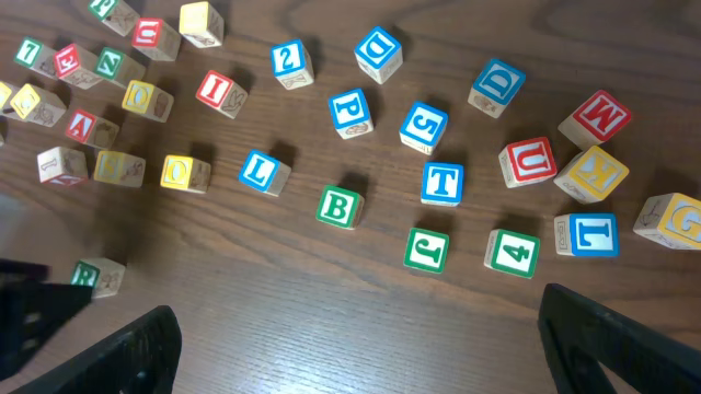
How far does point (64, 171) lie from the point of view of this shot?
~35.4 centimetres
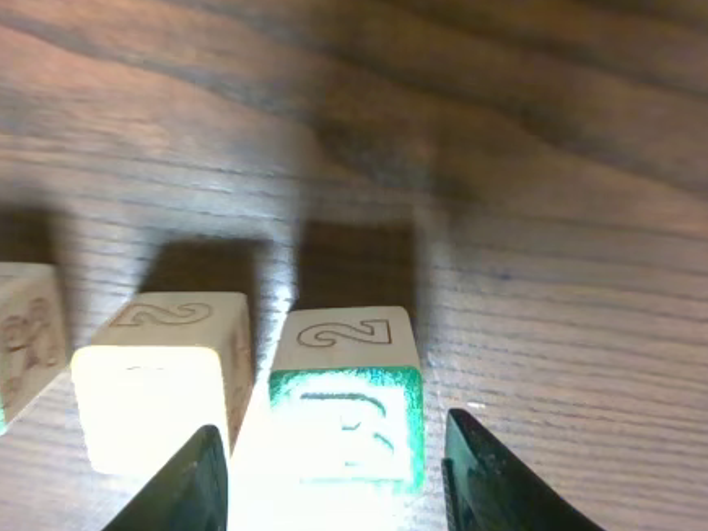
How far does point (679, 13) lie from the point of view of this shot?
~11.0 centimetres
